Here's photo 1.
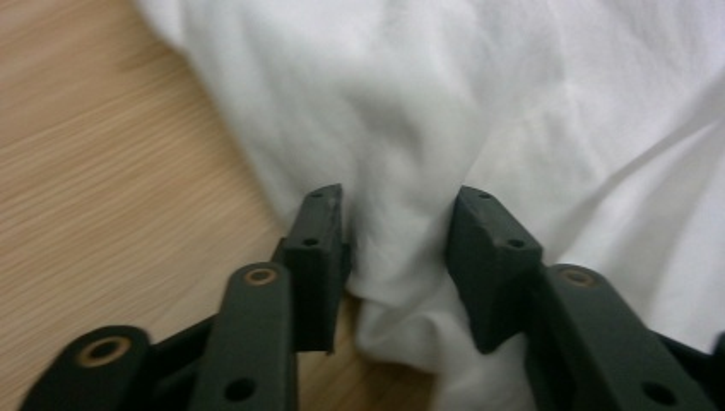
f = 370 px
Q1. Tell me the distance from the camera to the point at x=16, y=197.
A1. Roughly 13.0 cm.

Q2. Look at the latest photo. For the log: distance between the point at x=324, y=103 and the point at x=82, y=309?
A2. Roughly 10.4 cm.

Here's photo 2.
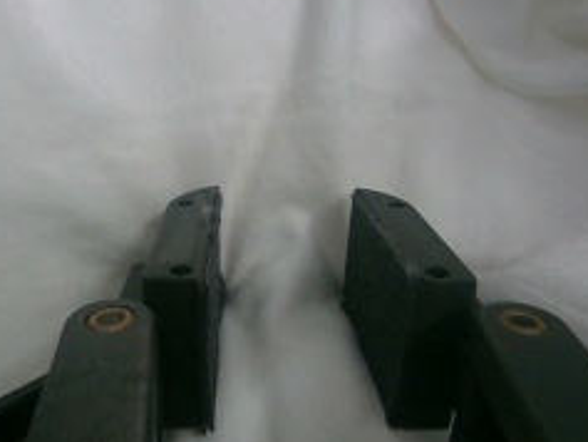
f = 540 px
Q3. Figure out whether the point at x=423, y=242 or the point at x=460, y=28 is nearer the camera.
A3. The point at x=423, y=242.

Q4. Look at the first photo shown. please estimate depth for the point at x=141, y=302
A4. Roughly 11.5 cm.

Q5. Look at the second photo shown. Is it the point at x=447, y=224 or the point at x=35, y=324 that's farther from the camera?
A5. The point at x=447, y=224.

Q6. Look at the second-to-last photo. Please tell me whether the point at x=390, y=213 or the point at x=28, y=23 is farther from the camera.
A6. The point at x=28, y=23.

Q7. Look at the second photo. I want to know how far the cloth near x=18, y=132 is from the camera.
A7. Roughly 15.3 cm.

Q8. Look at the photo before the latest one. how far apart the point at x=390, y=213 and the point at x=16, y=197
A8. Roughly 13.1 cm.

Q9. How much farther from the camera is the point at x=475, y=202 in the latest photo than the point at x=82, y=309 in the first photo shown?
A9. 4.5 cm.

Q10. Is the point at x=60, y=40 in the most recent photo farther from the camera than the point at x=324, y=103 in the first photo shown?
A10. Yes.

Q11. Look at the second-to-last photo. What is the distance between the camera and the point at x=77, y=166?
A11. Roughly 13.4 cm.

